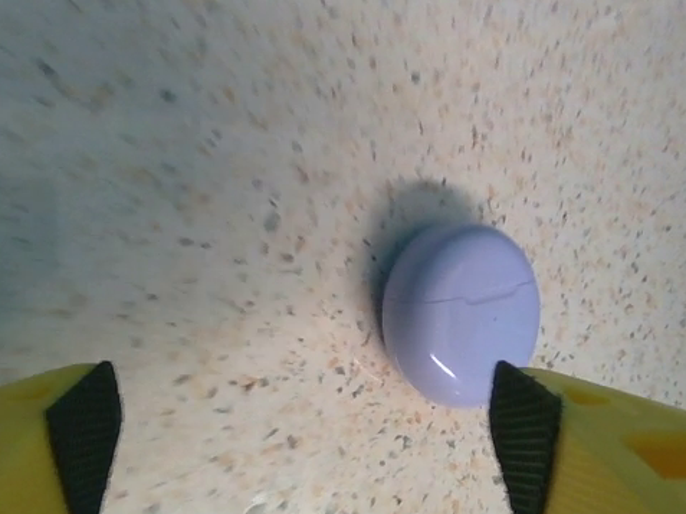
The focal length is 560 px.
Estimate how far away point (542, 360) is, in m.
0.18
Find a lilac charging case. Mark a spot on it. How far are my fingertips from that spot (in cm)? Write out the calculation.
Where the fingertips would meet: at (305, 395), depth: about 9.3 cm
Lilac charging case: at (462, 298), depth: about 14.2 cm
Ahead = object depth - fingertip depth = 14.2 - 9.3 = 4.9 cm
Right of the fingertips: about 4.1 cm
Down from the fingertips: about -0.6 cm
Total distance = sqrt(ahead^2 + right^2 + down^2) = sqrt(4.9^2 + 4.1^2 + (-0.6)^2) = 6.4 cm
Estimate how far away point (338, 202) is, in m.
0.15
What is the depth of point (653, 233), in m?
0.22
